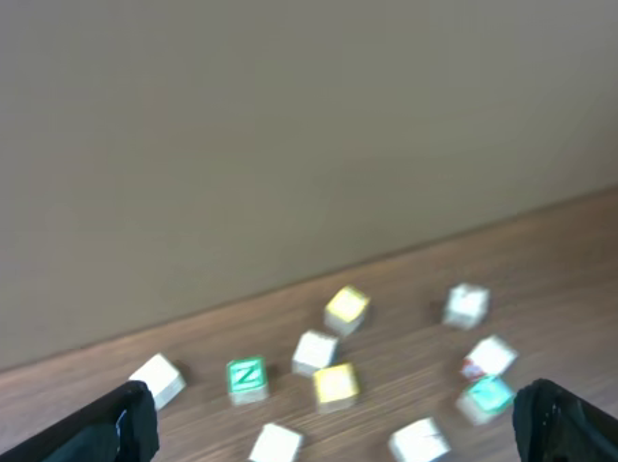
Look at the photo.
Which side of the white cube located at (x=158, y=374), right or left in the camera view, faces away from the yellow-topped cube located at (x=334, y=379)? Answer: left
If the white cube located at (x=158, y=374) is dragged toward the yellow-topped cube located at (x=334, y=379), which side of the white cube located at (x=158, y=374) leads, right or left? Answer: right
